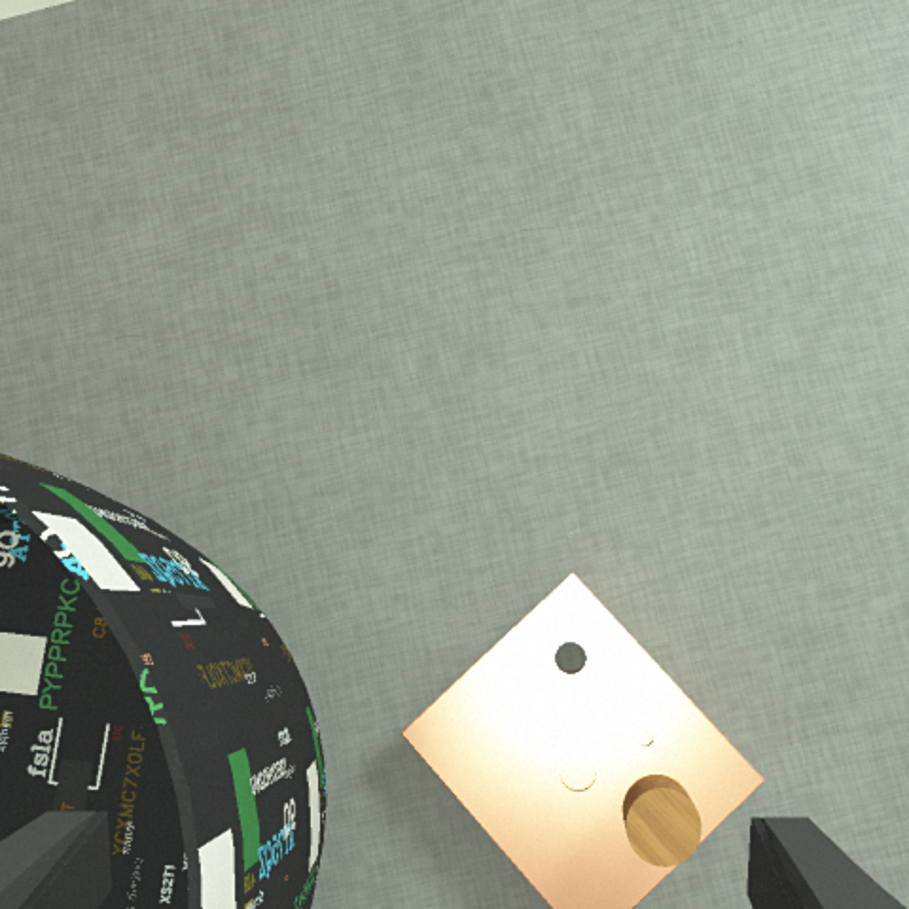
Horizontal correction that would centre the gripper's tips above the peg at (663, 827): 5.6 cm
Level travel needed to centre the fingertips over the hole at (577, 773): 2.9 cm
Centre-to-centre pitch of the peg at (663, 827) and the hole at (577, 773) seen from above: 2.8 cm
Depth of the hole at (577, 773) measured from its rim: 0.4 cm
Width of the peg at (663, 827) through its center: 2.3 cm
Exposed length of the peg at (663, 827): 2.6 cm
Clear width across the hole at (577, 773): 1.2 cm
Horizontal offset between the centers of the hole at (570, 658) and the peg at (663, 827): 5.7 cm
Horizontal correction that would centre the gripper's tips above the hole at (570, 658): 2.1 cm
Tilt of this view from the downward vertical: 11 deg
